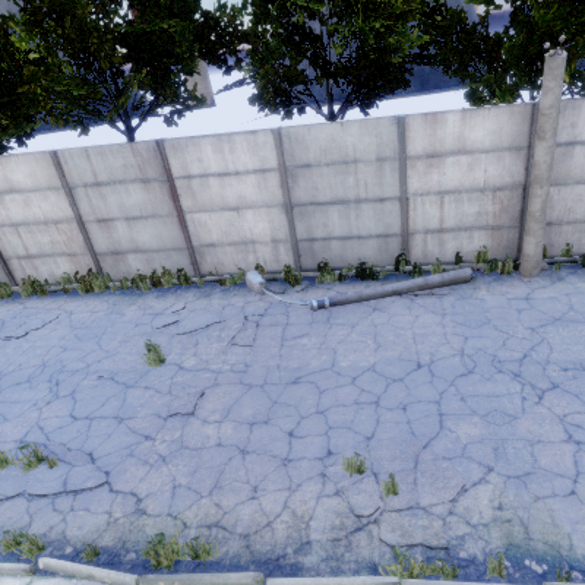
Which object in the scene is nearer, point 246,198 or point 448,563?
point 448,563

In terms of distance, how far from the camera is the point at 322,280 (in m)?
12.7

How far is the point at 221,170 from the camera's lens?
12898 millimetres

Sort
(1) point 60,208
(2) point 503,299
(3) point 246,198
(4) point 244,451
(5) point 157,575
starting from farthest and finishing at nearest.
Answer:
(1) point 60,208, (3) point 246,198, (2) point 503,299, (4) point 244,451, (5) point 157,575

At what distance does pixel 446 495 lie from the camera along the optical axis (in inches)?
222

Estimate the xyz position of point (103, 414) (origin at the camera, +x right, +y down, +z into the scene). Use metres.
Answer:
(-3.40, 2.27, 8.69)

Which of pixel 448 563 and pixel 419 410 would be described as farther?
pixel 419 410

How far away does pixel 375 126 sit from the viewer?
1167 cm

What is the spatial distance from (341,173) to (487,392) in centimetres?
699

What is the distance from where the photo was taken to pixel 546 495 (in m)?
5.39

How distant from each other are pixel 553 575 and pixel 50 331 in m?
12.1

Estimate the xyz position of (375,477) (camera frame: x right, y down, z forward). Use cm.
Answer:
(116, 260, 617)

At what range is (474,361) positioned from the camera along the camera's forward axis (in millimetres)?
8312

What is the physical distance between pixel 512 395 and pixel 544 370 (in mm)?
976

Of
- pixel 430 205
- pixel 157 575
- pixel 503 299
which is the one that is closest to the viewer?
pixel 157 575

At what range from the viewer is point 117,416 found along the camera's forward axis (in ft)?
28.1

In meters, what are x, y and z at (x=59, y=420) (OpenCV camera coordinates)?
(-4.18, 2.37, 8.74)

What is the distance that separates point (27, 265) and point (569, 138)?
15395 mm

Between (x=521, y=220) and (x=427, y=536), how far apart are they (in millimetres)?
9181

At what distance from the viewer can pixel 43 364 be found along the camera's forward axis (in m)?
10.8

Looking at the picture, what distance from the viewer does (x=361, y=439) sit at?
6.93 m

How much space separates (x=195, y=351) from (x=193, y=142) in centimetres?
555
